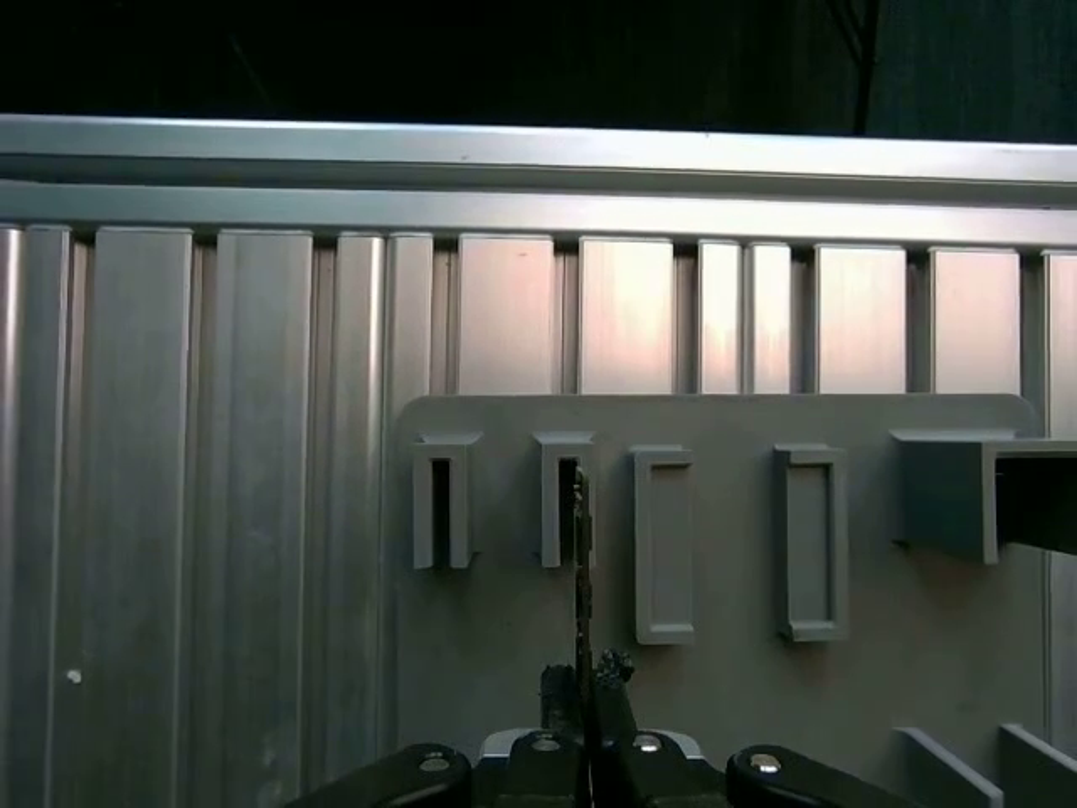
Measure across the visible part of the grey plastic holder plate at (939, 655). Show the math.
Actual size ≈ 21.4 cm
Edge pixels: (384, 590), (1044, 590)
Size in pixels = 1044 - 384 = 660 px
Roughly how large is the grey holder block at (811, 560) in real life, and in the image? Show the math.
Actual size ≈ 5.9 cm
Edge pixels: (810, 444), (813, 639)
Size in pixels = √((813 - 810)² + (639 - 444)²) = 195 px
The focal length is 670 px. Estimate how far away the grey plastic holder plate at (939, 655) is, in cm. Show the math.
Distance = focal length × actual size / size in pixels = 670 × 21.4 / 660 = 21.7 cm
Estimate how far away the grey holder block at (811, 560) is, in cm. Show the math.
Distance = focal length × actual size / size in pixels = 670 × 5.9 / 195 = 20.3 cm
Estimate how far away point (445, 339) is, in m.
0.220
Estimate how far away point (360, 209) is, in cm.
21.7
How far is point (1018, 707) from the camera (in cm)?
21.3
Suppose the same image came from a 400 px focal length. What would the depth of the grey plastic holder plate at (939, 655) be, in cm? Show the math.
Distance = focal length × actual size / size in pixels = 400 × 21.4 / 660 = 13.0 cm
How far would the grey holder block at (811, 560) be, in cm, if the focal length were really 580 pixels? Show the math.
Distance = focal length × actual size / size in pixels = 580 × 5.9 / 195 = 17.5 cm
